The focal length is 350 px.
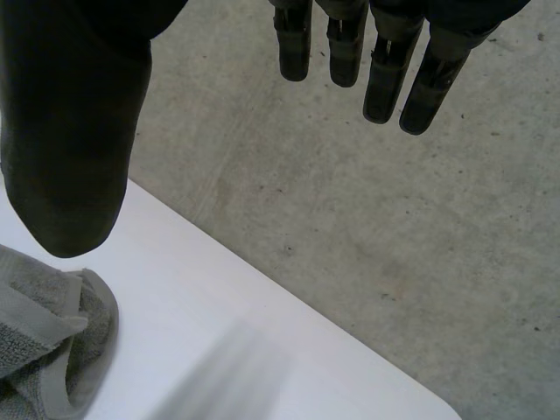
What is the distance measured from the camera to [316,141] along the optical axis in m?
0.649

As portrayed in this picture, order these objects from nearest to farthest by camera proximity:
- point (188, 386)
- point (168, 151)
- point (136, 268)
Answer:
point (188, 386) < point (136, 268) < point (168, 151)

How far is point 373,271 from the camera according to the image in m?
0.651

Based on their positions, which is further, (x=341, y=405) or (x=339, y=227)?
(x=339, y=227)

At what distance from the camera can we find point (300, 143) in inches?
25.92

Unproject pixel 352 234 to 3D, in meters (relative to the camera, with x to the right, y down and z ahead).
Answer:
(0.142, 0.051, 0.653)

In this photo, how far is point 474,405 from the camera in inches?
24.77

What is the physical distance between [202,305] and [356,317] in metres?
0.311

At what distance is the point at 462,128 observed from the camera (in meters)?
0.571

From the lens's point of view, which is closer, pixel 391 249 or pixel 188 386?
pixel 188 386

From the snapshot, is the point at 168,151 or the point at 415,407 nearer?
the point at 415,407

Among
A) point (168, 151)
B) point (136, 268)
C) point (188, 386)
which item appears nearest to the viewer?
point (188, 386)

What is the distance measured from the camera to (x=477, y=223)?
0.585 m

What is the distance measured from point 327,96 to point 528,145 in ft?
1.104

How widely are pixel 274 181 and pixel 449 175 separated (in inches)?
12.44

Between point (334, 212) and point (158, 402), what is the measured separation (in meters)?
0.422

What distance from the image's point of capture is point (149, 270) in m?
0.536

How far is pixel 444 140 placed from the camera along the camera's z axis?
58.2 cm

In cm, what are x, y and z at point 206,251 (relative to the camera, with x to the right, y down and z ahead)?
(-13.8, 8.7, 67.4)

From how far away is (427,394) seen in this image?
633 mm

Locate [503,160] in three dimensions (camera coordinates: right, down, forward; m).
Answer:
(0.371, -0.076, 0.559)

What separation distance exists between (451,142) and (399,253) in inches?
8.41

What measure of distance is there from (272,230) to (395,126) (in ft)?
0.995
